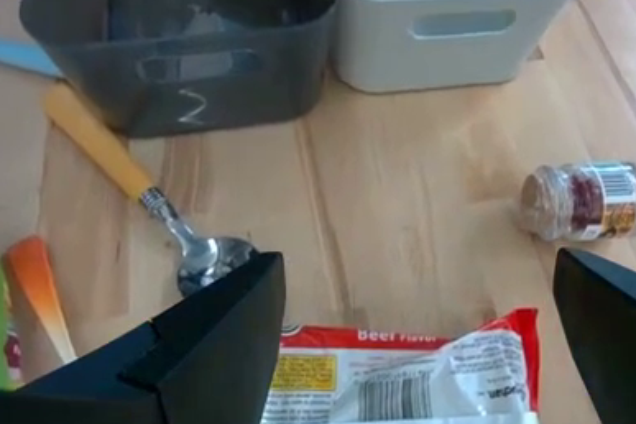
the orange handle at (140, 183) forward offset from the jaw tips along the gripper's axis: 16.5 centimetres
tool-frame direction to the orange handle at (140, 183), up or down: down
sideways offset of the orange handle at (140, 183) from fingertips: left 13.7 centimetres
